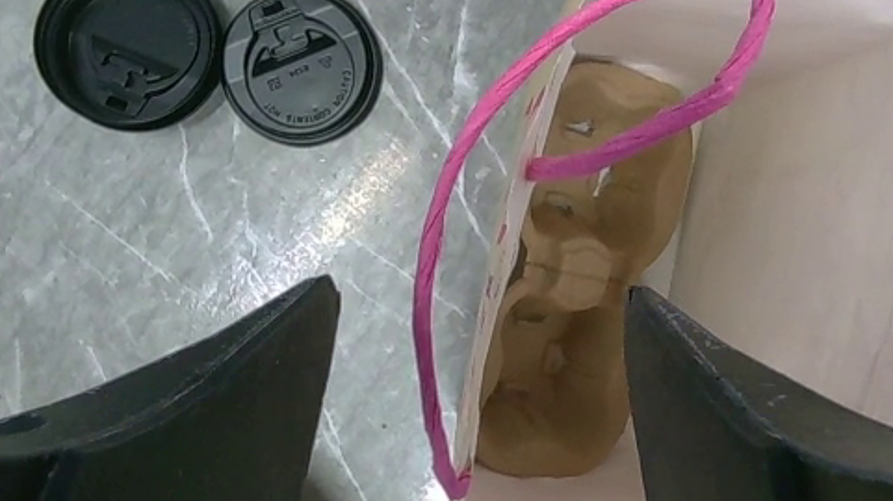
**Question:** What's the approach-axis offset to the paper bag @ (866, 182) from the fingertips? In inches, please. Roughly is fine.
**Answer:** 3 inches

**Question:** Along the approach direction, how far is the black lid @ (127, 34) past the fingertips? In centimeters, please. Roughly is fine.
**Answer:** 24 centimeters

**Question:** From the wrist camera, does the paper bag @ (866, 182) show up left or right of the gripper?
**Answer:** Right

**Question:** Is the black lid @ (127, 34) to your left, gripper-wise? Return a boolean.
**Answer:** True

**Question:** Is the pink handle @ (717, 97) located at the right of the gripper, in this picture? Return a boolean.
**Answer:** True

